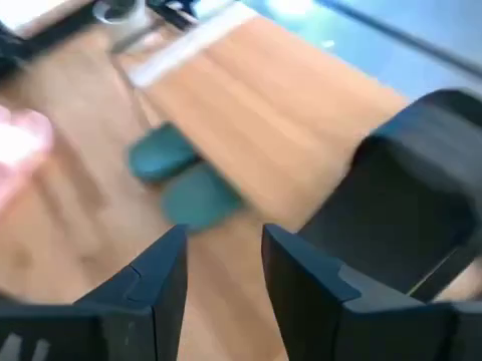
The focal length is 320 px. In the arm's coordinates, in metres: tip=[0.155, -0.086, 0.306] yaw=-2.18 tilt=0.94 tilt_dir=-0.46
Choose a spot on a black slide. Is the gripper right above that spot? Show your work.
Black slide: pixel (434, 181)
Where the gripper would land: (262, 340)
Gap right in the picture ≈ 0.147 m
Gap up in the picture ≈ 0.090 m
Picture right, in the arm's axes = (cos(yaw), sin(yaw)) = (cos(-2.18), sin(-2.18)) = (-0.572, -0.820)
Picture up, in the arm's axes = (-sin(yaw), cos(yaw)) = (0.820, -0.572)
Move = gap right × picture right + gap up × picture up = 0.147 × (-0.572, -0.820) + 0.090 × (0.820, -0.572) = (-0.010, -0.172) m
New position = tip + move = (0.155, -0.086) + (-0.010, -0.172) = (0.145, -0.258) m
Distance to move = √((-0.010)² + (-0.172)²) = 0.172 m
Lined up (within 0.02 m)? 0.172 ≥ 0.02, so no
